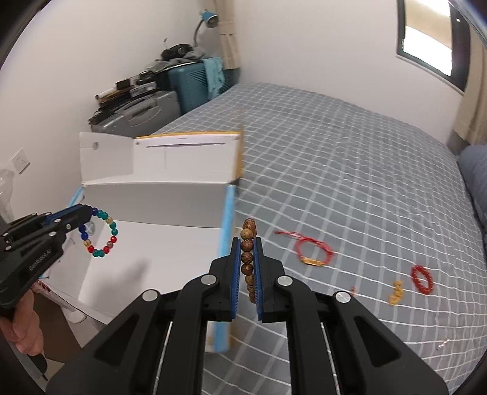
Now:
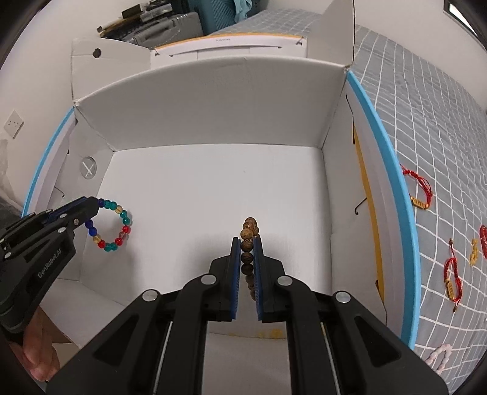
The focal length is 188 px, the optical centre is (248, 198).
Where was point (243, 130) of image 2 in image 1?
[182, 219]
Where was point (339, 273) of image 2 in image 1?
hidden
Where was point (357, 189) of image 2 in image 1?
hidden
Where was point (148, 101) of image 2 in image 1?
[128, 197]
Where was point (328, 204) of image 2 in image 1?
hidden
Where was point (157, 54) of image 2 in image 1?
[137, 143]
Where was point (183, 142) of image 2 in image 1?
[150, 222]
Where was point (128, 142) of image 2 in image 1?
[116, 216]
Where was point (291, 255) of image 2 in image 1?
hidden
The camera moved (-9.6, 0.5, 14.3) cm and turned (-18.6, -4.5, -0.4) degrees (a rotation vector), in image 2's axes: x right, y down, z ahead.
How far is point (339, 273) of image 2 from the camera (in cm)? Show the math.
In image 1: hidden, so can't triangulate
Depth by eye ≈ 14.7 cm
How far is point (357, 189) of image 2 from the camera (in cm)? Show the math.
In image 1: hidden, so can't triangulate
Depth by eye ≈ 12.8 cm
